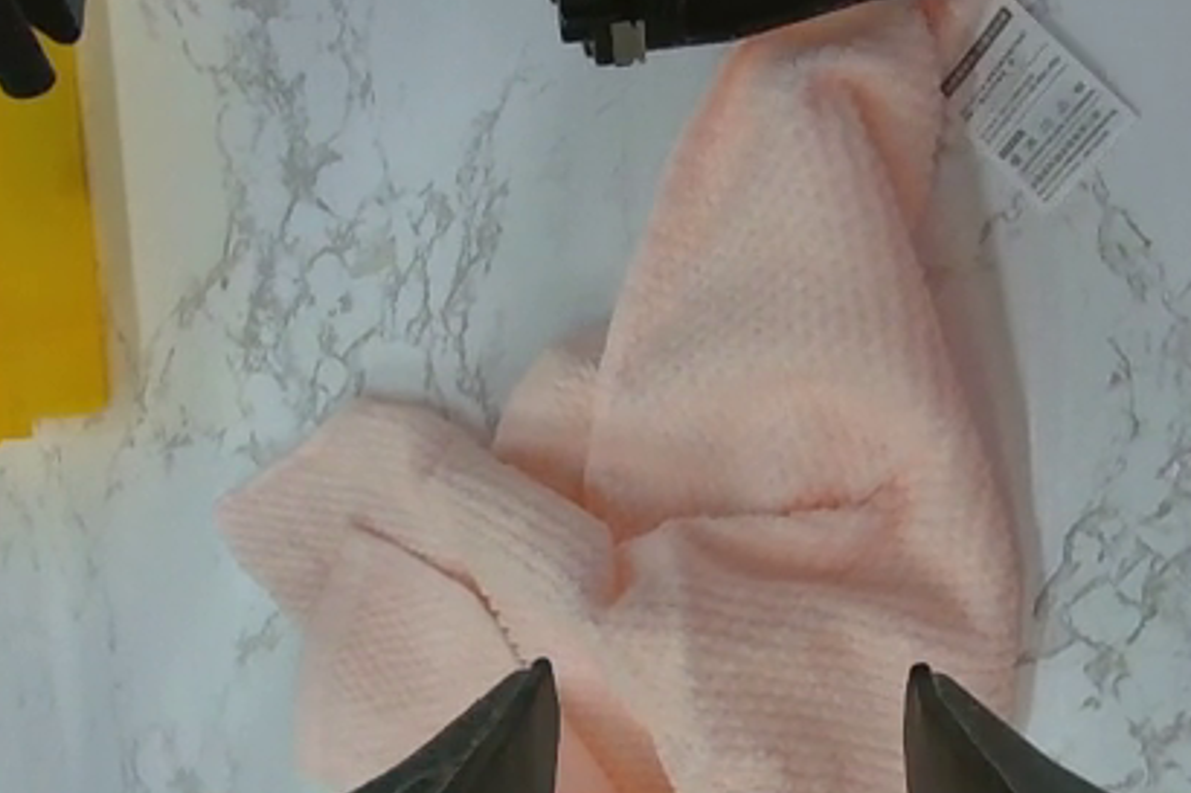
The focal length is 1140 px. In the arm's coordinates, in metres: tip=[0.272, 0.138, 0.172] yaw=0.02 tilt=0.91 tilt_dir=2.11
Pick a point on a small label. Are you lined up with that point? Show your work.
Small label: pixel (1032, 106)
Going straight down, the gripper lands at: (1075, 557)
Offset right in the picture ≈ -0.012 m
Offset up in the picture ≈ 0.110 m
Picture right, in the arm's axes = (cos(yaw), sin(yaw)) = (cos(0.02), sin(0.02)) = (1.000, 0.020)
Picture up, in the arm's axes = (-sin(yaw), cos(yaw)) = (-0.020, 1.000)
Move = offset right · picture right + offset up · picture up = -0.012 · (1.000, 0.020) + 0.110 · (-0.020, 1.000) = (-0.014, 0.110) m
New position = tip + move = (0.272, 0.138) + (-0.014, 0.110) = (0.258, 0.248) m
Distance to move = √((-0.014)² + 0.110²) = 0.111 m
Lined up (within 0.02 m)? 0.111 ≥ 0.02, so no
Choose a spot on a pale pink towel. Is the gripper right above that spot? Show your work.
Pale pink towel: pixel (736, 512)
Going straight down, the gripper lands at: (1075, 557)
Offset right in the picture ≈ -0.089 m
Offset up in the picture ≈ 0.009 m
Picture right, in the arm's axes = (cos(yaw), sin(yaw)) = (cos(0.02), sin(0.02)) = (1.000, 0.020)
Picture up, in the arm's axes = (-sin(yaw), cos(yaw)) = (-0.020, 1.000)
Move = offset right · picture right + offset up · picture up = -0.089 · (1.000, 0.020) + 0.009 · (-0.020, 1.000) = (-0.089, 0.007) m
New position = tip + move = (0.272, 0.138) + (-0.089, 0.007) = (0.183, 0.145) m
Distance to move = √((-0.089)² + 0.007²) = 0.089 m
Lined up (within 0.02 m)? 0.089 ≥ 0.02, so no
